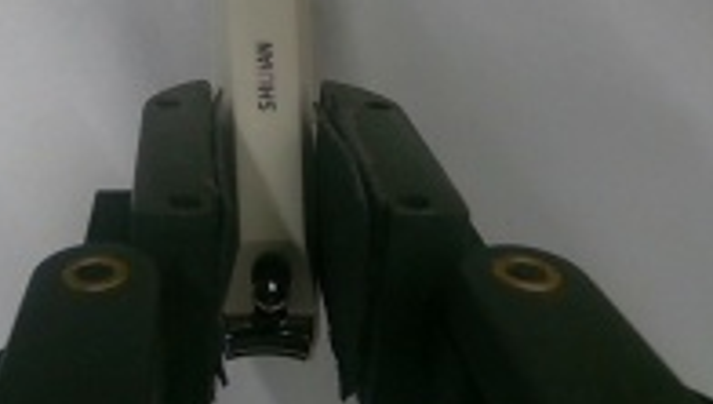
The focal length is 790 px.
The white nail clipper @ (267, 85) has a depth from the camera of 97 millimeters.
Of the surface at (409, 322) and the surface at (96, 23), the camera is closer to the surface at (409, 322).
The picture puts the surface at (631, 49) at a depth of 148 millimeters.
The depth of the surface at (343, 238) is 86 millimeters.
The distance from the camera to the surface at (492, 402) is 66 millimeters.
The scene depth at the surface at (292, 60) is 98 millimeters.
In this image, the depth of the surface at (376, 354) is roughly 80 millimeters.
